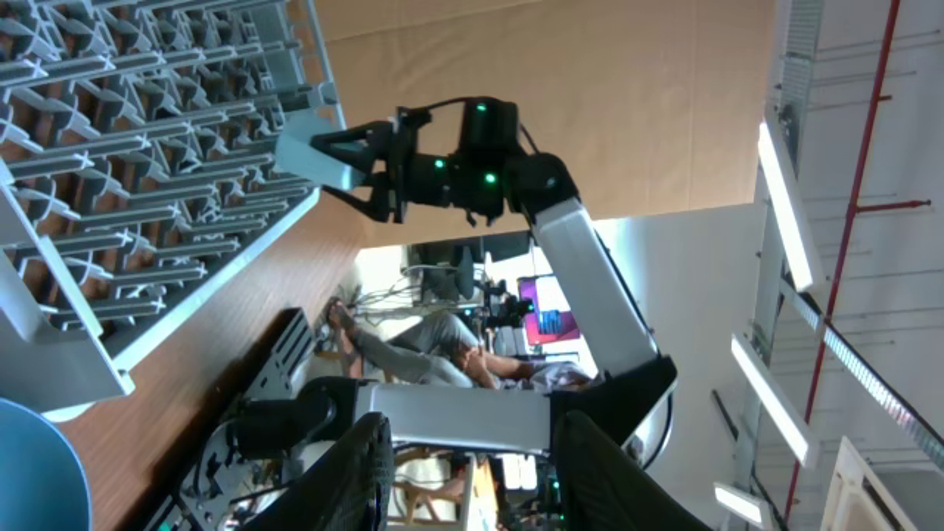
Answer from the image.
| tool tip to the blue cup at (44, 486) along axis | 14.2 cm |
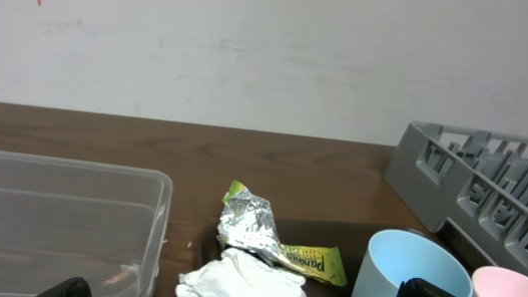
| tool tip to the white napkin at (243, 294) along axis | 13.3 cm |
